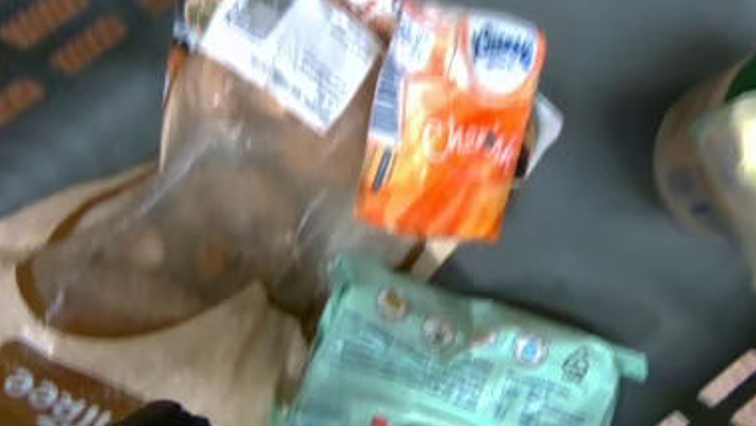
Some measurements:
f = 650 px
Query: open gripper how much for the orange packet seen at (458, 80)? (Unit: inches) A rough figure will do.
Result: 2 in
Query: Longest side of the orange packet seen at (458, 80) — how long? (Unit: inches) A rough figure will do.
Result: 3 in
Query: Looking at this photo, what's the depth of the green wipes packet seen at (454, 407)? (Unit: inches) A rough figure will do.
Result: 9 in
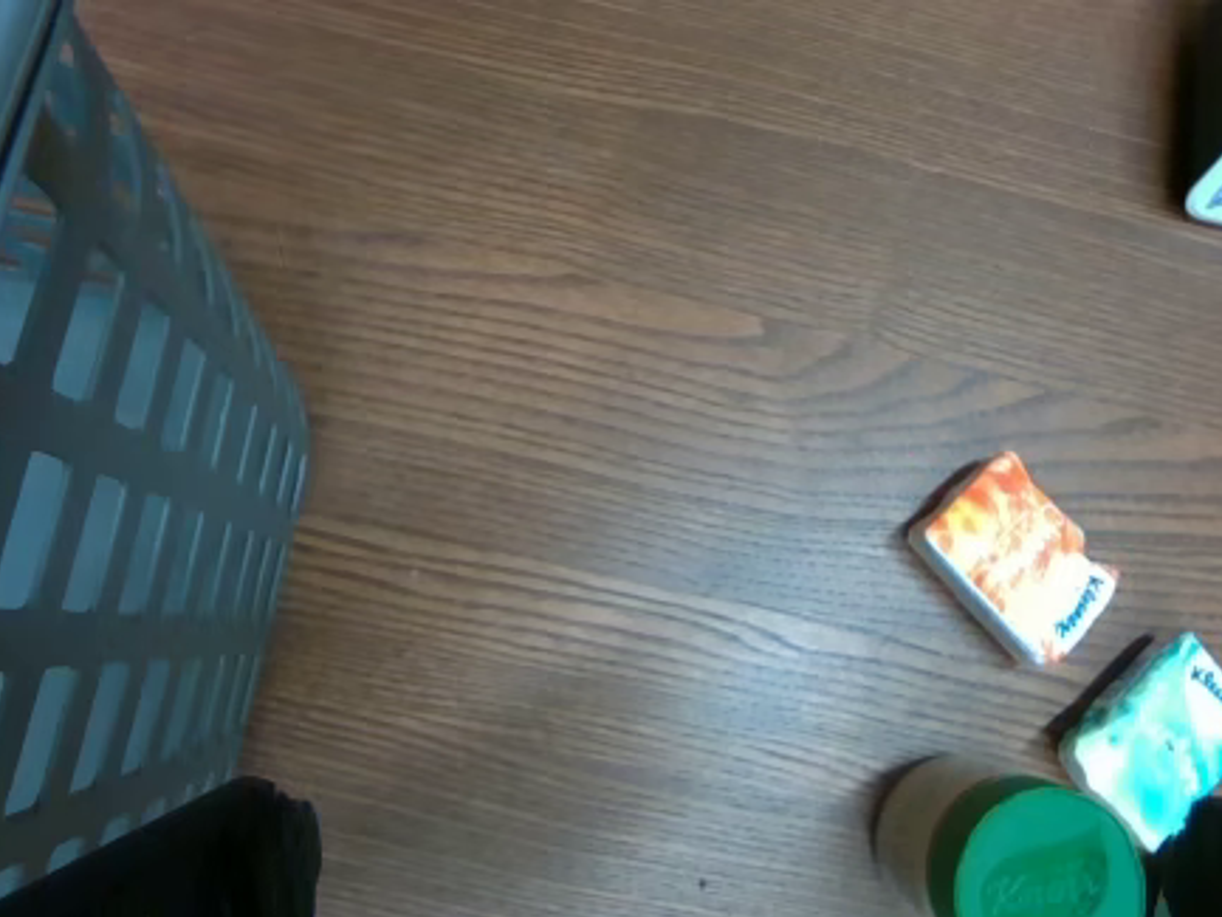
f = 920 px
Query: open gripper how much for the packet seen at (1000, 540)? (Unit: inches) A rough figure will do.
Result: 2 in
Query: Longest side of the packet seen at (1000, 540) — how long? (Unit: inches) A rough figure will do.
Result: 3 in
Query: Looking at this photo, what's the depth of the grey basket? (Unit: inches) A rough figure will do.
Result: 6 in
